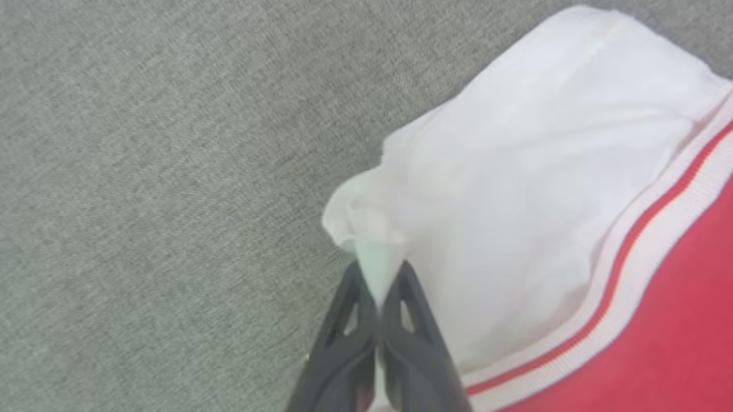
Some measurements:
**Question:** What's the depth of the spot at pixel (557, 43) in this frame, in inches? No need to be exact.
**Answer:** About 6 in from the camera.

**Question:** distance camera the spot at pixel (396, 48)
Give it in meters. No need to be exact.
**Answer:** That's 0.15 m.

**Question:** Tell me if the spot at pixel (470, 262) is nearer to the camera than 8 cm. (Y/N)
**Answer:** N

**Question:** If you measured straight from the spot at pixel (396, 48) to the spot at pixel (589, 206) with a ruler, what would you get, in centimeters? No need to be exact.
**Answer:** ~8 cm

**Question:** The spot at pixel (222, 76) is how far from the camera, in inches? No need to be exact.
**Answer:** Depth: 6 in.

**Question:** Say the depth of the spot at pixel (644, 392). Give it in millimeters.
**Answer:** 137 mm or so.

